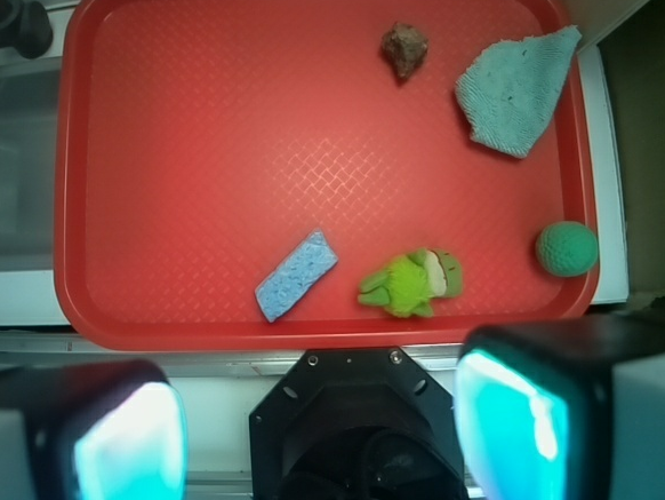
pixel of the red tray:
(207, 141)
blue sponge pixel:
(296, 275)
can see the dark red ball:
NO
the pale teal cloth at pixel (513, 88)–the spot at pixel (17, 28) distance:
40.2cm
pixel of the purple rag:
can't see any purple rag
